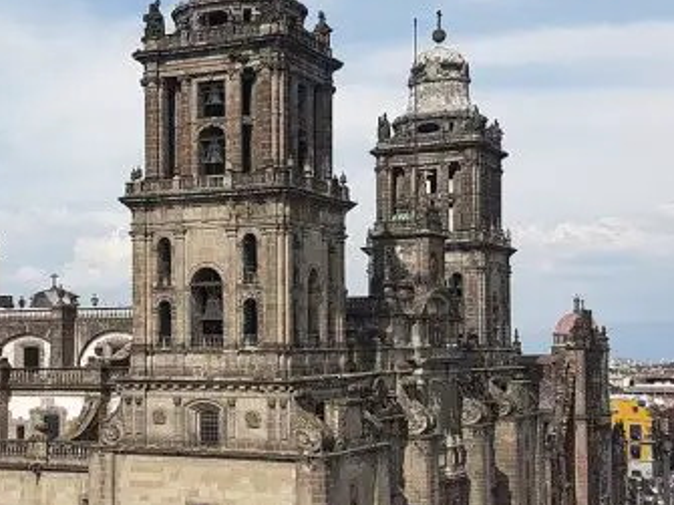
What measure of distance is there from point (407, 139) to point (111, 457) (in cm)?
3510

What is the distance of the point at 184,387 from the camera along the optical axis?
46.9 metres

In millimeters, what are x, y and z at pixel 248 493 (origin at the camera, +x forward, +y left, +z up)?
(45909, 3201, -8734)

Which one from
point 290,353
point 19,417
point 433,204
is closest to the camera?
point 290,353

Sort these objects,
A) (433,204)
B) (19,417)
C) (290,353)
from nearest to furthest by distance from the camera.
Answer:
(290,353)
(19,417)
(433,204)

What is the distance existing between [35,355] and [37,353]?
0.14 metres

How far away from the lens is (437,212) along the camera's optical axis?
71.0m

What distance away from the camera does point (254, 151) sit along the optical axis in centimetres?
4774

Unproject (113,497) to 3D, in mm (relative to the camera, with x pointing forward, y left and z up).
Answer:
(47828, 8473, -9326)

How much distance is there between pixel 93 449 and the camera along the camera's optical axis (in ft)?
160

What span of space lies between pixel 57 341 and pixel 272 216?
20.1m

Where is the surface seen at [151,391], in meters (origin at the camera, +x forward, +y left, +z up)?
(47.66, 6.97, -5.23)

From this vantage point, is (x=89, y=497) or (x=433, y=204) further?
(x=433, y=204)

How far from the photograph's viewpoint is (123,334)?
61.6 metres

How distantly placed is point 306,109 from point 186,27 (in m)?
5.70

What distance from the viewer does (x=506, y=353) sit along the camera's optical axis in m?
78.8

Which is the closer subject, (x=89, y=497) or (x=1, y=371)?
(x=89, y=497)

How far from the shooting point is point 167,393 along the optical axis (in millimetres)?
47362

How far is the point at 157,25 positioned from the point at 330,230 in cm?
1057

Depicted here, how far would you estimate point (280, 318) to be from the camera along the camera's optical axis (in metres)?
46.4

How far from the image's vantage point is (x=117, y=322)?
6178cm

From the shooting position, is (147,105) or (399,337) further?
(399,337)

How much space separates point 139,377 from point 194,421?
9.17ft
